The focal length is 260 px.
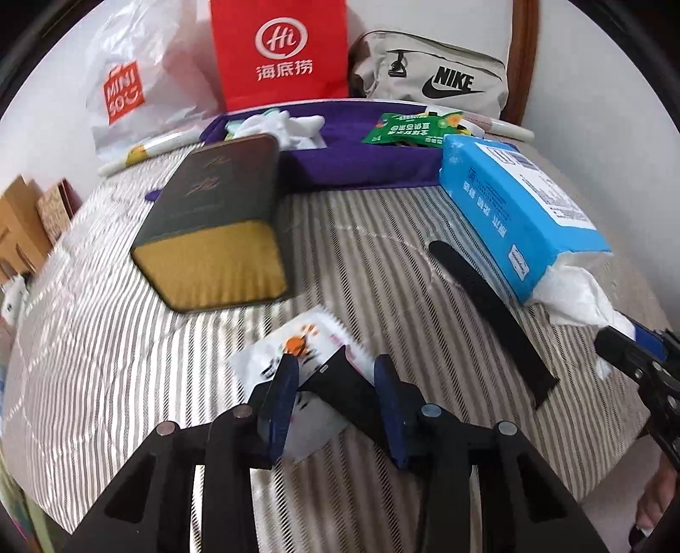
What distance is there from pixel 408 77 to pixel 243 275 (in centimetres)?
46.5

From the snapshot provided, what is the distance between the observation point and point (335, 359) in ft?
0.423

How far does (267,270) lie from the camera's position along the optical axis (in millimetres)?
131

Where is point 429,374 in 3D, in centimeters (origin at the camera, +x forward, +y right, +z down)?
(12.7, 4.9, 4.2)

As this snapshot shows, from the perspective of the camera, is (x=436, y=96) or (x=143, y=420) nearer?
(x=143, y=420)

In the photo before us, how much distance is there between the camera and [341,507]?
0.292 ft

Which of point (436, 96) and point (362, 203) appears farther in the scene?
point (436, 96)

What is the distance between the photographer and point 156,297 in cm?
15.5

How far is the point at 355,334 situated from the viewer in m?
0.141

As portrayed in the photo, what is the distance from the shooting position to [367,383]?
12.3cm

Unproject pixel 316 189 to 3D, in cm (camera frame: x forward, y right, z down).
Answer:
(22.1, -1.7, -9.5)

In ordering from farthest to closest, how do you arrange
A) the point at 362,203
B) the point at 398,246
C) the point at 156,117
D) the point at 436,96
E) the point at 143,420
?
the point at 436,96 > the point at 156,117 > the point at 362,203 > the point at 398,246 > the point at 143,420

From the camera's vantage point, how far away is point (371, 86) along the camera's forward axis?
379 mm

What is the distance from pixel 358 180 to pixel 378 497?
0.231 metres

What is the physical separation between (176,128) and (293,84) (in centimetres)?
21.5

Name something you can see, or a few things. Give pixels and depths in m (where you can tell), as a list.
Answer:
- dark rectangular tin (212, 238): 0.107 m
- shallow purple fabric tray (361, 166): 0.207 m
- white snack sachet (295, 349)
- green snack packet (408, 129): 0.243 m

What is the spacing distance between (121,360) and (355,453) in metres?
0.157

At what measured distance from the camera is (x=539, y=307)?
149 millimetres
